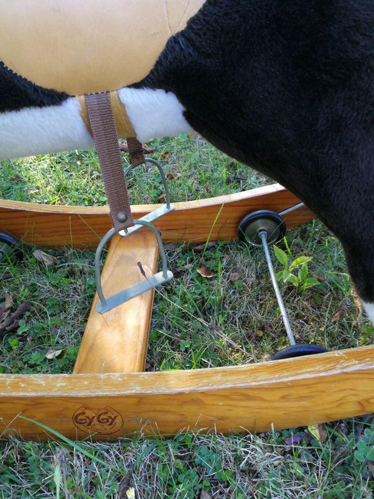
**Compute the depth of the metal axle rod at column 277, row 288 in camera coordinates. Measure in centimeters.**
96.5 cm

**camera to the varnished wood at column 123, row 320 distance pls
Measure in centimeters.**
92.9 cm

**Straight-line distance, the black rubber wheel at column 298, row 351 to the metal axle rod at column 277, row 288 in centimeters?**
14.2 cm

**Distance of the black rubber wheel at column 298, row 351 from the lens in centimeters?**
84.5 cm

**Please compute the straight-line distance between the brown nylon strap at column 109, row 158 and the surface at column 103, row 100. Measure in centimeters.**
6.9 cm

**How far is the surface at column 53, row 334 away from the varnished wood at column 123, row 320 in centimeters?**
13.4 cm

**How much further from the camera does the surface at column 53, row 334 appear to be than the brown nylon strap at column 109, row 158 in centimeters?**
26.0 cm

